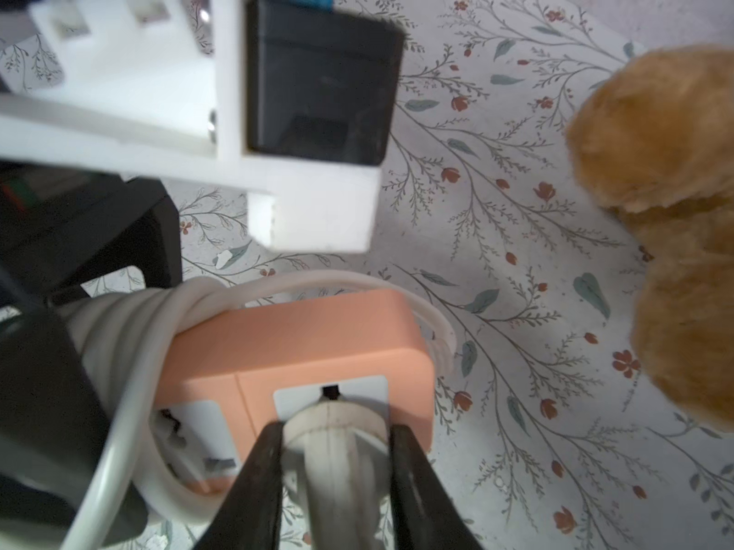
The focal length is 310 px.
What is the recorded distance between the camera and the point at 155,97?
0.185ft

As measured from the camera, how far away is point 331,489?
7.2cm

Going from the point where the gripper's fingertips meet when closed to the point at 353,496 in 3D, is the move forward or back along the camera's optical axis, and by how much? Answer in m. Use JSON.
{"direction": "back", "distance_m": 0.024}

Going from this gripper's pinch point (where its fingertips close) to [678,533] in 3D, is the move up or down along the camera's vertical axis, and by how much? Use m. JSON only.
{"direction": "down", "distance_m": 0.087}

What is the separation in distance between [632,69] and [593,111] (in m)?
0.017

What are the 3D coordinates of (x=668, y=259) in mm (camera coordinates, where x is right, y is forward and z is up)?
(149, 169, 7)

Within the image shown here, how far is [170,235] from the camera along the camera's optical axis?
0.107 m

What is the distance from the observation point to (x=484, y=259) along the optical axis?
0.246 meters

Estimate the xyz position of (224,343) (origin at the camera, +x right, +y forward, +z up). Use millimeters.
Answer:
(-43, 88, -19)

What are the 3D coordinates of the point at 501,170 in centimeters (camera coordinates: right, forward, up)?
(11.2, 27.2, 8.3)

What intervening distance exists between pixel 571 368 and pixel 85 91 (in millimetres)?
270

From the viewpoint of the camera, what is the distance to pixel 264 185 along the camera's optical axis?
0.199 feet

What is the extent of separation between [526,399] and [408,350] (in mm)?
172

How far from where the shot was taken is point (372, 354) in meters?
0.081

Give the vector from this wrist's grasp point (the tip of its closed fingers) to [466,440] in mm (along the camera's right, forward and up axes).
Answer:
(72, 111, -50)

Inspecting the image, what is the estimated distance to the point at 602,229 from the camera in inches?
10.04

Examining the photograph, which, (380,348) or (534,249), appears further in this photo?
(534,249)

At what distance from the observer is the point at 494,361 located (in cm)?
22.2

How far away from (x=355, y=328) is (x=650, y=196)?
0.495 ft

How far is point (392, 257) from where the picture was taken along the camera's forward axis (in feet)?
0.805

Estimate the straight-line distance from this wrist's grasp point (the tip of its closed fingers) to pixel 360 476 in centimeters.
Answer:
2.2

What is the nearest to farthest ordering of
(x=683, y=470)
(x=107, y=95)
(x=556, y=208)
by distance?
(x=107, y=95) → (x=683, y=470) → (x=556, y=208)

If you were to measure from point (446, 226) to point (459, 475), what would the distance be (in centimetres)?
16.2

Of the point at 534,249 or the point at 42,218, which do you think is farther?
the point at 534,249

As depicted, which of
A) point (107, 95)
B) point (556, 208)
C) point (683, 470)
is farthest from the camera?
point (556, 208)
